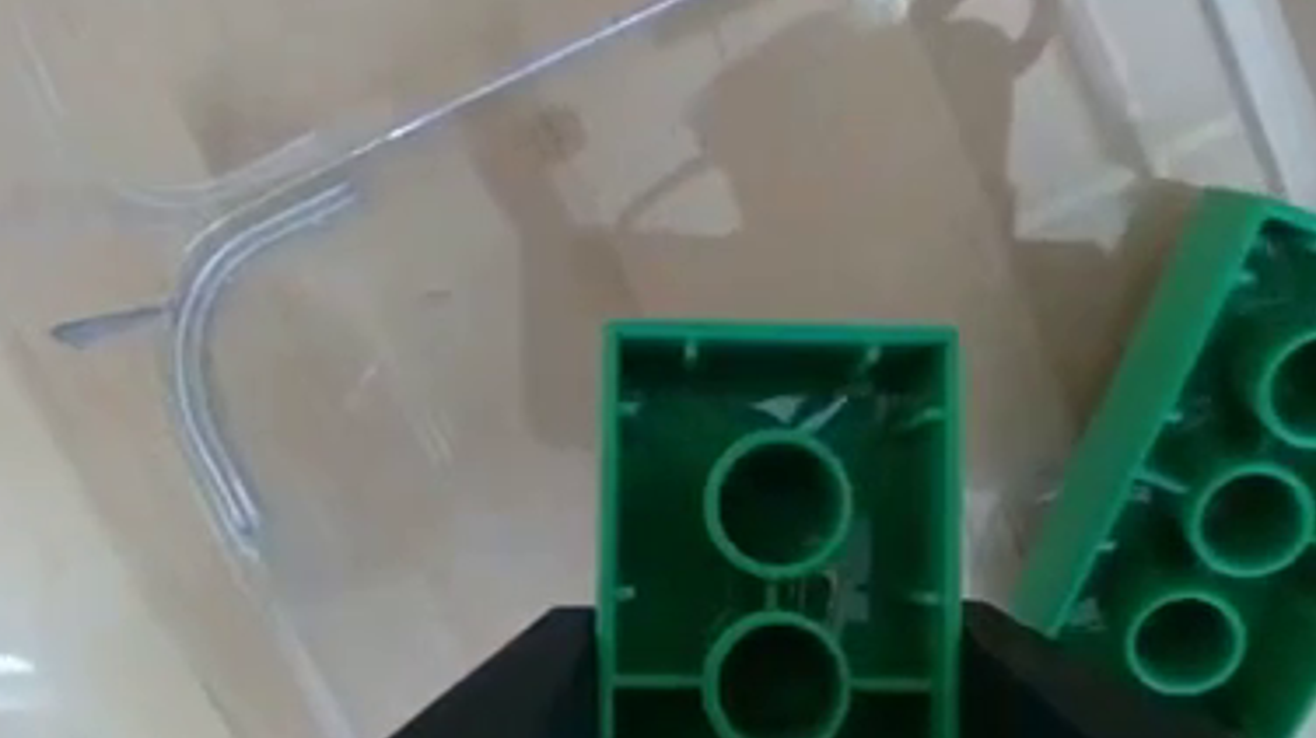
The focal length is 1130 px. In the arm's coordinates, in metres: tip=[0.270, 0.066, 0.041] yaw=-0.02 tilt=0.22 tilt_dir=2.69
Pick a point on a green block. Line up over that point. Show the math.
Green block: at (778, 543)
Spot straight below the gripper: (783, 653)
Offset right in the picture ≈ 0.000 m
Offset up in the picture ≈ 0.013 m
Picture right, in the arm's axes = (cos(yaw), sin(yaw)) = (cos(-0.02), sin(-0.02)) = (1.000, -0.020)
Picture up, in the arm's axes = (-sin(yaw), cos(yaw)) = (0.020, 1.000)
Move = offset right · picture right + offset up · picture up = 0.000 · (1.000, -0.020) + 0.013 · (0.020, 1.000) = (0.000, 0.013) m
New position = tip + move = (0.270, 0.066) + (0.000, 0.013) = (0.270, 0.079) m
Distance to move = √(0.000² + 0.013²) = 0.013 m
Lined up already (within 0.02 m)? 0.013 < 0.02, so yes
